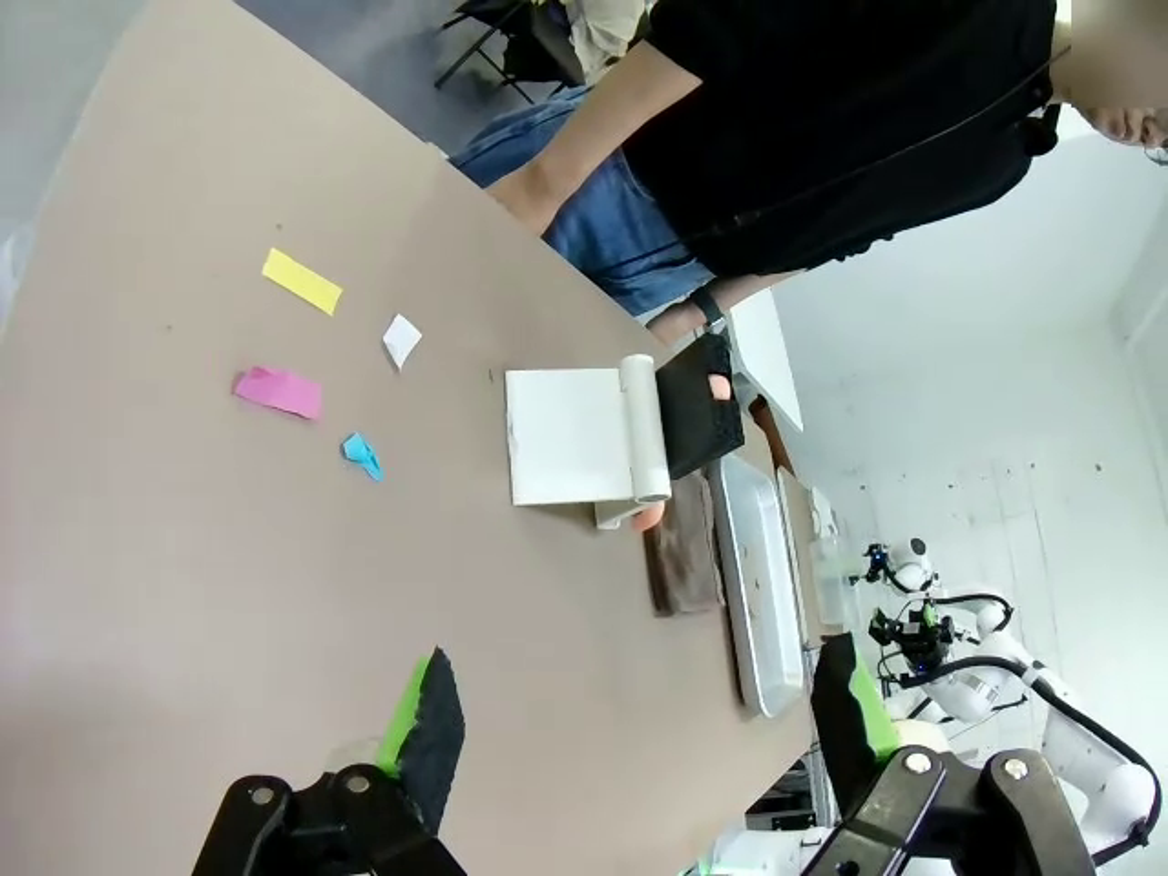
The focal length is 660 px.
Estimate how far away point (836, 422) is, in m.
3.750
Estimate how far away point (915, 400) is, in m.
3.501
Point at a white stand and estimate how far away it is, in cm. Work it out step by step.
Pixel: (586, 442)
Endpoints: (509, 456), (663, 437)
Size in the image = √((663 − 509)² + (456 − 437)²) = 155 px
Actual size ≈ 11.0 cm
Depth = focal length × actual size / size in the image = 660 × 11.0 / 155 = 46.8 cm
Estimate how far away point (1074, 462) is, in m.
2.913
